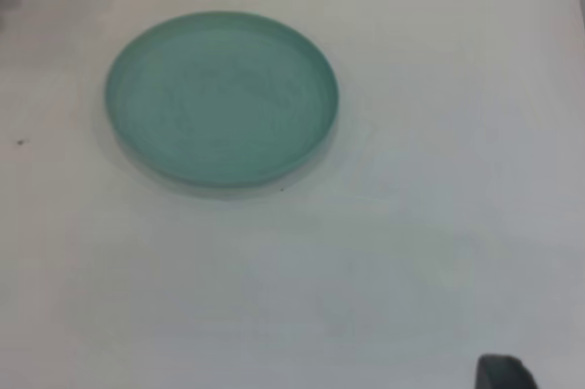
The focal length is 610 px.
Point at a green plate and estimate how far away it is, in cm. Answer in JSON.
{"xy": [221, 98], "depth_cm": 56.6}
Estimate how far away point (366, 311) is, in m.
0.473
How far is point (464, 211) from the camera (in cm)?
52.9
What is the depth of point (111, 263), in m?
0.477
